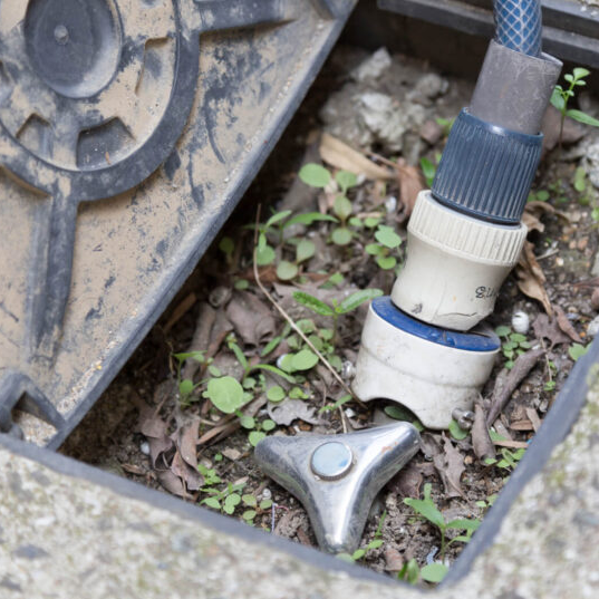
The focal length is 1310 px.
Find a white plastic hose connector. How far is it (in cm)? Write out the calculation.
Position in the image: (423, 366)
Edges: (357, 357), (488, 376)
Apparent size = √((488 − 357)² + (376 − 357)²) = 132 px
Actual size ≈ 3.8 cm
Depth = focal length × actual size ÷ apparent size = 1310 × 3.8 ÷ 132 = 37.7 cm
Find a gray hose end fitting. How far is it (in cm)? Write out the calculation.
Position in the image: (514, 88)
Edges: (488, 122), (543, 51)
Apparent size = √((543 − 488)² + (122 − 51)²) = 90 px
Actual size ≈ 2.5 cm
Depth = focal length × actual size ÷ apparent size = 1310 × 2.5 ÷ 90 = 36.4 cm
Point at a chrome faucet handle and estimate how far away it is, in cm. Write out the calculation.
Position in the image: (338, 475)
Edges: (284, 489), (418, 448)
Apparent size = √((418 − 284)² + (489 − 448)²) = 140 px
Actual size ≈ 3.9 cm
Depth = focal length × actual size ÷ apparent size = 1310 × 3.9 ÷ 140 = 36.5 cm
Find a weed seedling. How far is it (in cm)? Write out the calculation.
Position in the image: (336, 306)
Edges: (296, 301), (382, 295)
Apparent size = √((382 − 296)² + (301 − 295)²) = 86 px
Actual size ≈ 2.7 cm
Depth = focal length × actual size ÷ apparent size = 1310 × 2.7 ÷ 86 = 41.1 cm
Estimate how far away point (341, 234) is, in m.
0.448
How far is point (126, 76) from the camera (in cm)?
35.8
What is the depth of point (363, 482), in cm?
36.2
